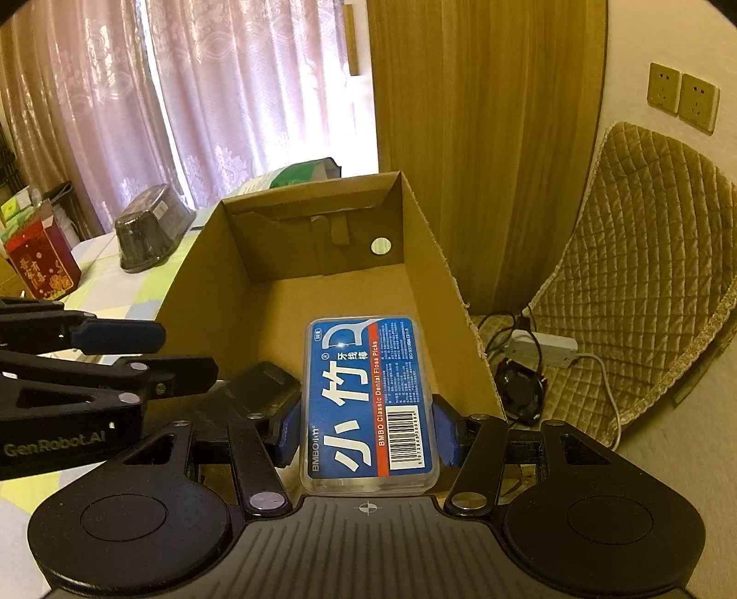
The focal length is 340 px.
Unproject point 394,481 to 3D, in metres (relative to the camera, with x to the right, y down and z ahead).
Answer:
(0.009, 0.055, 0.108)

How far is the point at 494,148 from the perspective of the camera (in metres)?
0.601

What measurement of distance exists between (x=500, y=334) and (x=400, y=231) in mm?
411

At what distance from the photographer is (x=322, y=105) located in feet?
3.901

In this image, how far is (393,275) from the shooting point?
1.397ft

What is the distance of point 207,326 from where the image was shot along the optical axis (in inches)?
11.75

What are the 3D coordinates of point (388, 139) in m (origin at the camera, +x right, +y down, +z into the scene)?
(0.039, -0.335, 0.582)

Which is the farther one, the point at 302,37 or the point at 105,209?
the point at 105,209

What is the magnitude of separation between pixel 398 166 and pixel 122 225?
0.524 meters

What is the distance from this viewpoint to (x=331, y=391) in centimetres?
12.8

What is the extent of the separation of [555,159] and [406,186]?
20.17 inches

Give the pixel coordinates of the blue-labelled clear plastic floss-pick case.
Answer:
(369, 401)

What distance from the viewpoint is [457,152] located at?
23.91 inches

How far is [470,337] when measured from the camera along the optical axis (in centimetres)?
18.5

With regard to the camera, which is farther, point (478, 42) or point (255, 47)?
point (255, 47)

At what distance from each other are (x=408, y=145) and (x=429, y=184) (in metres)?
0.098

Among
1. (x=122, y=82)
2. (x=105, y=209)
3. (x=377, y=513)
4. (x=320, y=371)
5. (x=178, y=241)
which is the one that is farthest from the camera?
(x=105, y=209)

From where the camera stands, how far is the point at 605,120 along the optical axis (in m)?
0.523
